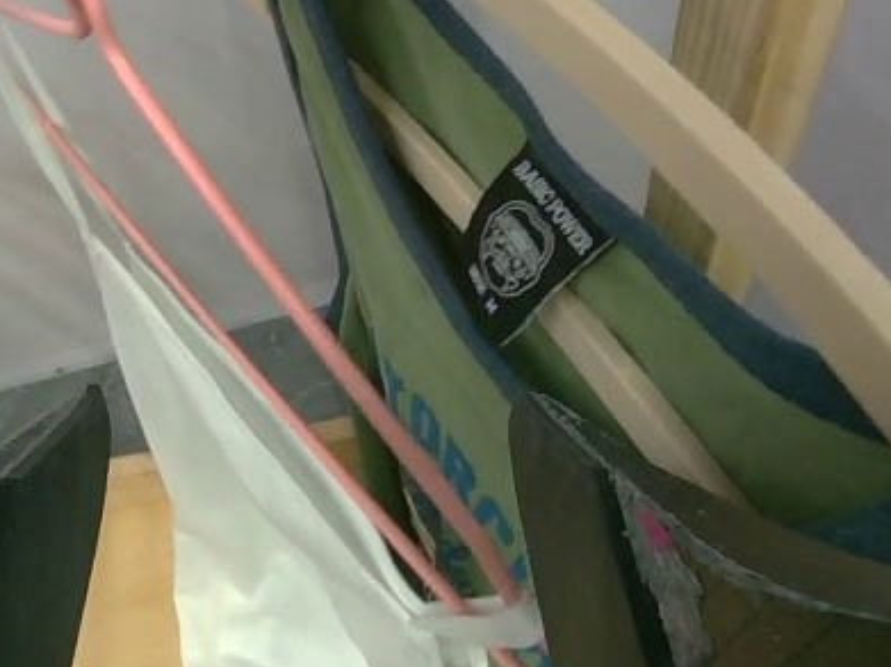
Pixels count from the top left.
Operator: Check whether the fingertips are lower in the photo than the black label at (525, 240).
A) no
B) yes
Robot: B
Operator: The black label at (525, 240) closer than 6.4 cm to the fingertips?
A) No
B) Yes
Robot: A
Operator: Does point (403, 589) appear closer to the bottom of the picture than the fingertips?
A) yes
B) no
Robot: A
